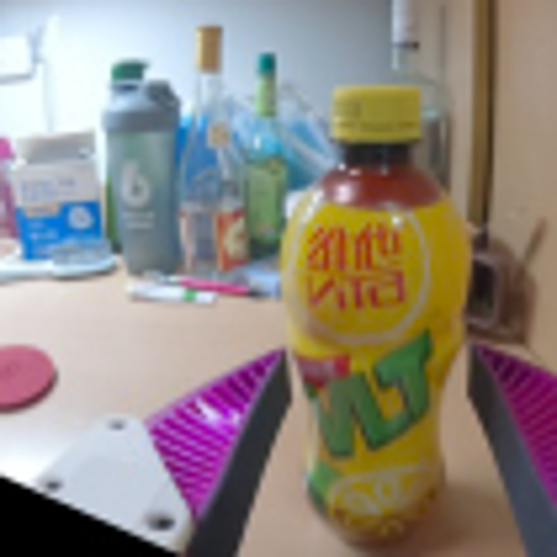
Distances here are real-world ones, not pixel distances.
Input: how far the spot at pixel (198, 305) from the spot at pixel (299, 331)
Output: roughly 12.7 inches
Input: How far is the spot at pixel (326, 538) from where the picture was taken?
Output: Depth: 8.3 inches.
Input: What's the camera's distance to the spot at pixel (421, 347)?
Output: Maybe 5.8 inches.
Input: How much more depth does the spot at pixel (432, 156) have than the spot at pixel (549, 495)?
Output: Around 16.3 inches, I think.
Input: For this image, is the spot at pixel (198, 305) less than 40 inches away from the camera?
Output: Yes
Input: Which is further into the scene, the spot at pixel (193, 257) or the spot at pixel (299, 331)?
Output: That's the spot at pixel (193, 257).
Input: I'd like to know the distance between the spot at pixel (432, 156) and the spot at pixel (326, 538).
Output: My estimate is 16.3 inches.
